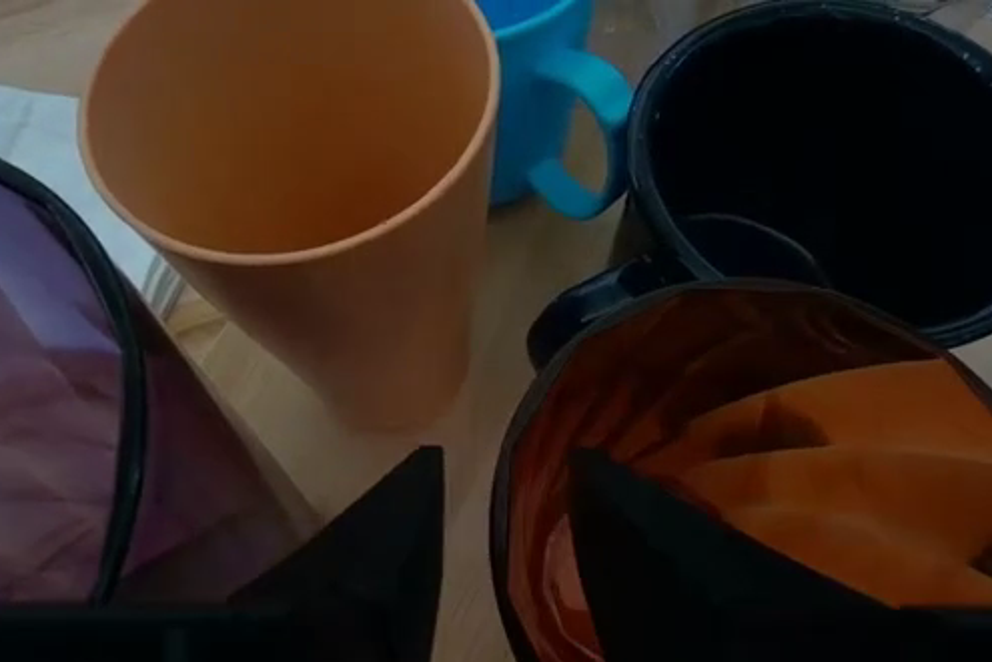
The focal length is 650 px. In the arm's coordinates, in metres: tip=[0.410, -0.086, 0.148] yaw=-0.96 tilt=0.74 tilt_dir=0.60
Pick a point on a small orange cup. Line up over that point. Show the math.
Small orange cup: at (291, 181)
Spot straight below the gripper: (515, 480)
Offset right in the image ≈ -0.054 m
Offset up in the image ≈ 0.087 m
Image right, in the arm's axes = (cos(yaw), sin(yaw)) = (cos(-0.96), sin(-0.96)) = (0.574, -0.819)
Image up, in the arm's axes = (-sin(yaw), cos(yaw)) = (0.819, 0.574)
Move = offset right × image right + offset up × image up = -0.054 × (0.574, -0.819) + 0.087 × (0.819, 0.574) = (0.040, 0.094) m
Target = tip + move = (0.410, -0.086) + (0.040, 0.094) = (0.450, 0.008) m
Distance to move = √(0.040² + 0.094²) = 0.102 m
Lined up to begin with (within 0.02 m)? 0.102 ≥ 0.02, so no
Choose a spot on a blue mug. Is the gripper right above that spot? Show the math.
Blue mug: at (542, 91)
Spot straight below the gripper: (515, 480)
Offset right in the image ≈ 0.016 m
Offset up in the image ≈ 0.126 m
Image right, in the arm's axes = (cos(yaw), sin(yaw)) = (cos(-0.96), sin(-0.96)) = (0.574, -0.819)
Image up, in the arm's axes = (-sin(yaw), cos(yaw)) = (0.819, 0.574)
Move = offset right × image right + offset up × image up = 0.016 × (0.574, -0.819) + 0.126 × (0.819, 0.574) = (0.112, 0.059) m
Target = tip + move = (0.410, -0.086) + (0.112, 0.059) = (0.522, -0.027) m
Distance to move = √(0.112² + 0.059²) = 0.127 m
Lined up (within 0.02 m)? 0.127 ≥ 0.02, so no
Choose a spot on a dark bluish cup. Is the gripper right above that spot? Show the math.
Dark bluish cup: at (852, 163)
Spot straight below the gripper: (515, 480)
Offset right in the image ≈ 0.113 m
Offset up in the image ≈ 0.110 m
Image right, in the arm's axes = (cos(yaw), sin(yaw)) = (cos(-0.96), sin(-0.96)) = (0.574, -0.819)
Image up, in the arm's axes = (-sin(yaw), cos(yaw)) = (0.819, 0.574)
Move = offset right × image right + offset up × image up = 0.113 × (0.574, -0.819) + 0.110 × (0.819, 0.574) = (0.155, -0.029) m
Target = tip + move = (0.410, -0.086) + (0.155, -0.029) = (0.565, -0.115) m
Distance to move = √(0.155² + (-0.029)²) = 0.158 m
Lined up (within 0.02 m)? 0.158 ≥ 0.02, so no
